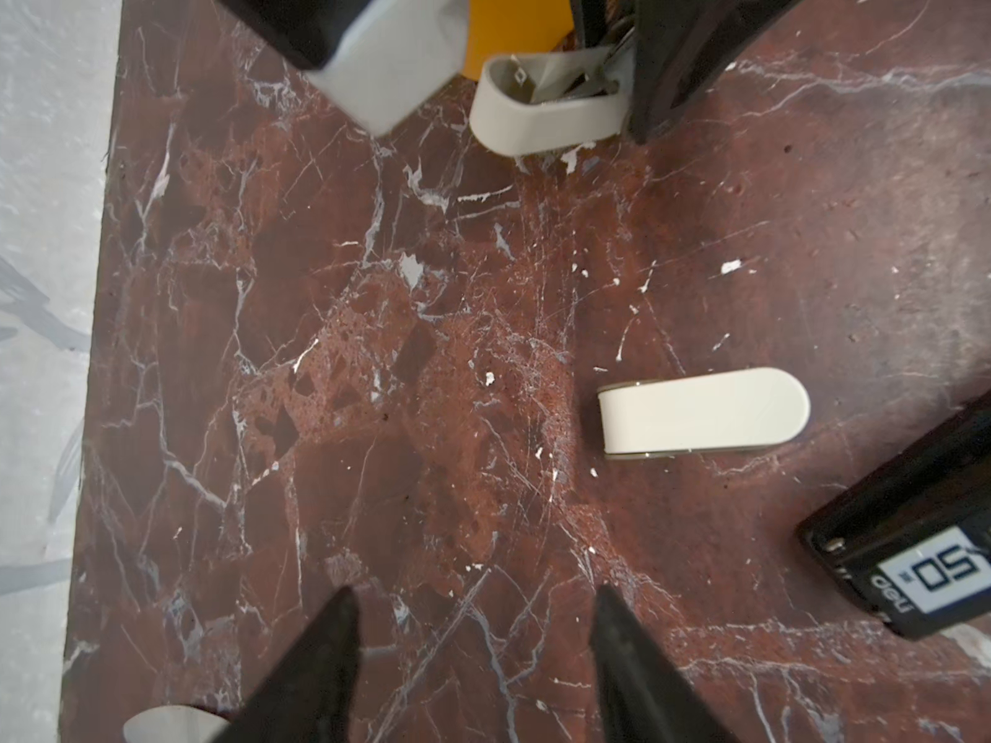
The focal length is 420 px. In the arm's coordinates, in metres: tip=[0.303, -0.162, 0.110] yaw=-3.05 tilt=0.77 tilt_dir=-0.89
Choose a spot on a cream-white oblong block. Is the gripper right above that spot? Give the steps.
Cream-white oblong block: at (747, 408)
Spot straight below the gripper: (581, 525)
Gap right in the picture ≈ 0.062 m
Gap up in the picture ≈ 0.044 m
Picture right, in the arm's axes = (cos(yaw), sin(yaw)) = (cos(-3.05), sin(-3.05)) = (-0.996, -0.091)
Picture up, in the arm's axes = (-sin(yaw), cos(yaw)) = (0.091, -0.996)
Move = gap right × picture right + gap up × picture up = 0.062 × (-0.996, -0.091) + 0.044 × (0.091, -0.996) = (-0.058, -0.049) m
New position = tip + move = (0.303, -0.162) + (-0.058, -0.049) = (0.245, -0.211) m
Length of the move = √((-0.058)² + (-0.049)²) = 0.076 m
Lined up (within 0.02 m)? 0.076 ≥ 0.02, so no
